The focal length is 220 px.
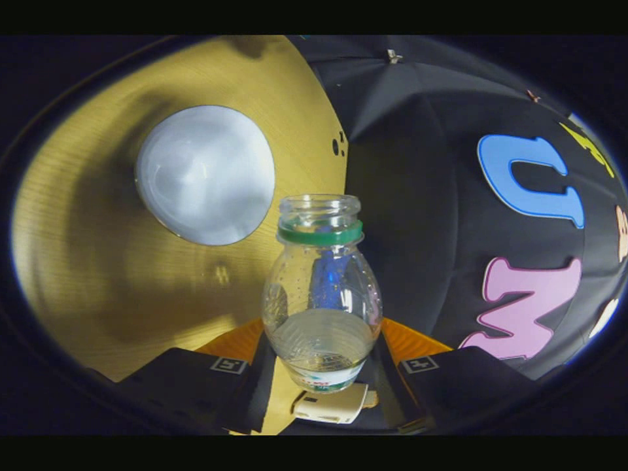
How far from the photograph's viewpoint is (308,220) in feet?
0.278

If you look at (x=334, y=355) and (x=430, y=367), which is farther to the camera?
(x=334, y=355)

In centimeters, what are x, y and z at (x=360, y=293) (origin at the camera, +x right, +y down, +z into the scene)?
(2.1, 2.9, 9.2)

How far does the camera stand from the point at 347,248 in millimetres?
91

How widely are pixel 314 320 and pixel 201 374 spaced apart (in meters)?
0.057

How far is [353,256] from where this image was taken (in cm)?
9.4

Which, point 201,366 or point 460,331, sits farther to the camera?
point 460,331

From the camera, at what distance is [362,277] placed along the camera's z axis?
0.094m

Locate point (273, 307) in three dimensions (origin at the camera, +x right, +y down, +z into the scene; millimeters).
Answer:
(-19, 38, 94)

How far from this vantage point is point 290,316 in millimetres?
90

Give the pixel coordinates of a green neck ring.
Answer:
(322, 237)

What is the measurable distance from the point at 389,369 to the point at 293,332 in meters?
0.049

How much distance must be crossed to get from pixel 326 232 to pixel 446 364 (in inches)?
3.24

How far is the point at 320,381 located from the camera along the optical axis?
97 mm

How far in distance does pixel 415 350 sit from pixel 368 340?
0.083ft

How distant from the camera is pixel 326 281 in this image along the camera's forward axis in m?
0.088

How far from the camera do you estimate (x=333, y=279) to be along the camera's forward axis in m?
0.089

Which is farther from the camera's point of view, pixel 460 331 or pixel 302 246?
pixel 460 331
